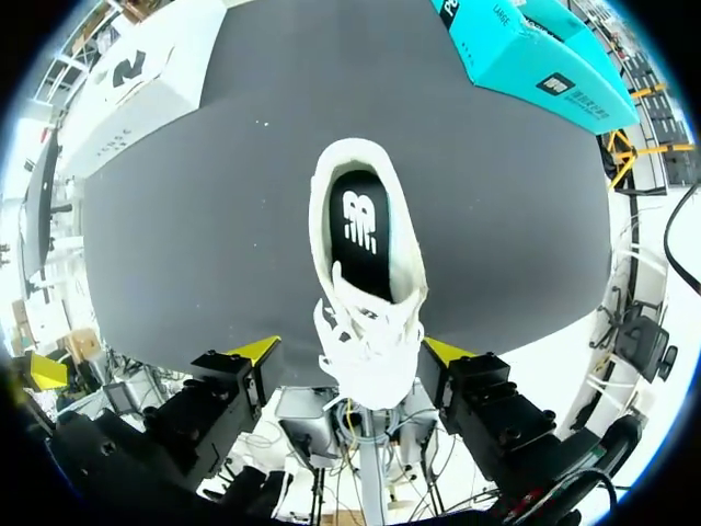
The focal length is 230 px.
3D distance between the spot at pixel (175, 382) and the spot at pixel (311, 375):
159.6 cm.
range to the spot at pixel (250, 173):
24.6 cm.
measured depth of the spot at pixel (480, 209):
25.7 cm.
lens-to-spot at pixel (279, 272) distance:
26.1 cm.
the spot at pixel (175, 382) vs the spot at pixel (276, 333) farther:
The spot at pixel (175, 382).
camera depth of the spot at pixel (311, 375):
27.8 cm.
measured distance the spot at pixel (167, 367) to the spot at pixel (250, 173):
36.2 cm.
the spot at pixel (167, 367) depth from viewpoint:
27.8 cm.
